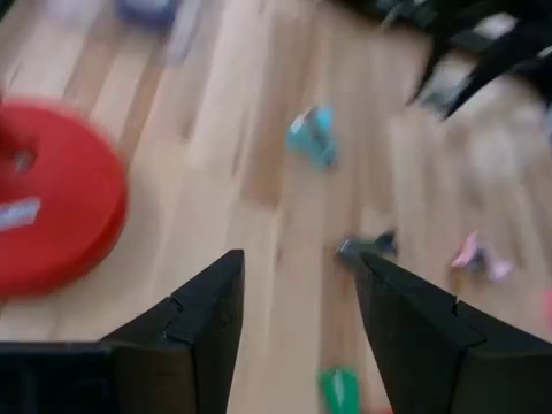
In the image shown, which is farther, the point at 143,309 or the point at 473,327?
the point at 143,309

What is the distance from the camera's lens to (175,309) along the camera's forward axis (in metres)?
0.07

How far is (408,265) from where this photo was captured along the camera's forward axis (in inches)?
14.65

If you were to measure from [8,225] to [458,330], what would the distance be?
0.851 feet

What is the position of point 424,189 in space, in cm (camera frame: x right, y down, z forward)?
(17.2, -2.0, 43.3)

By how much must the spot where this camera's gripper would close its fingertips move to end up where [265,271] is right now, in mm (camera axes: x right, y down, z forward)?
(-17, 34, 202)

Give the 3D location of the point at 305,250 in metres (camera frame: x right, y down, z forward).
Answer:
(0.026, 0.039, 0.336)

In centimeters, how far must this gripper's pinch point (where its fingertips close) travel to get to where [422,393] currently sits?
4.6

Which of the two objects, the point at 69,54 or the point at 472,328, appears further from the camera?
the point at 69,54

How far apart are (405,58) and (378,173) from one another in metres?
0.24

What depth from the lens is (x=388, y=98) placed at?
0.49 m

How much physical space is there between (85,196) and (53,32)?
19.1 centimetres

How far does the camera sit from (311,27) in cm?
49.8

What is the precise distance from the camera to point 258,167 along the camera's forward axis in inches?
14.10

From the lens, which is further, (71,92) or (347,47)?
(347,47)

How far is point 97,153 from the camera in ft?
0.90

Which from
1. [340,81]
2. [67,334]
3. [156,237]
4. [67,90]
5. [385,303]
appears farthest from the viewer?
[340,81]

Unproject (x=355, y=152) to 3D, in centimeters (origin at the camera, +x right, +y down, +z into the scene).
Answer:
(8.9, -6.1, 41.8)

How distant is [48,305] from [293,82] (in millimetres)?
333

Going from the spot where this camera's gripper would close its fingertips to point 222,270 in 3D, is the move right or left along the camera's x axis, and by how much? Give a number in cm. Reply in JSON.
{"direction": "left", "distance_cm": 2.1}

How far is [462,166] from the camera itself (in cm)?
48.0

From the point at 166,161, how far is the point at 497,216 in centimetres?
39.6

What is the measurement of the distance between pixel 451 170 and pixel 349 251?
0.22 metres

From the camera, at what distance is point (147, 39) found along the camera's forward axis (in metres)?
0.38

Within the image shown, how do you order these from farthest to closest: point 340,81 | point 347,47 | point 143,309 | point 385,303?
point 347,47 > point 340,81 > point 143,309 > point 385,303

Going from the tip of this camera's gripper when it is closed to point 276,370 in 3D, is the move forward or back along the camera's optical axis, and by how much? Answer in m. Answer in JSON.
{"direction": "forward", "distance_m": 0.168}

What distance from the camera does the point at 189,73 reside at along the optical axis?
0.38 m
